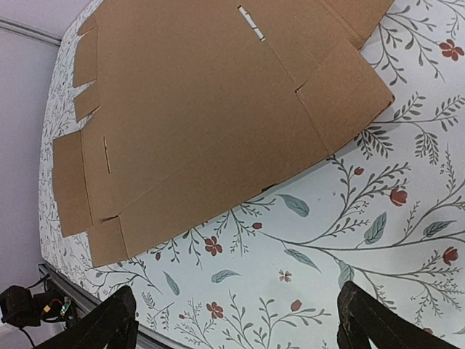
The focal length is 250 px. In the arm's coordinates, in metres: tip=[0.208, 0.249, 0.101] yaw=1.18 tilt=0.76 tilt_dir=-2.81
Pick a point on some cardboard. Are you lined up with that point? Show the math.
Cardboard: pixel (213, 113)
Where the gripper would land if lowered straight down: (301, 256)
Offset right in the image ≈ -0.075 m
Offset up in the image ≈ 0.122 m
Image right, in the arm's axes = (cos(yaw), sin(yaw)) = (cos(1.18), sin(1.18)) = (0.381, 0.925)
Image up, in the arm's axes = (-sin(yaw), cos(yaw)) = (-0.925, 0.381)
Move = offset right × image right + offset up × image up = -0.075 × (0.381, 0.925) + 0.122 × (-0.925, 0.381) = (-0.141, -0.023) m
Target = tip + move = (0.208, 0.249) + (-0.141, -0.023) = (0.067, 0.226) m
Distance to move = √((-0.141)² + (-0.023)²) = 0.143 m
Lined up (within 0.02 m)? 0.143 ≥ 0.02, so no
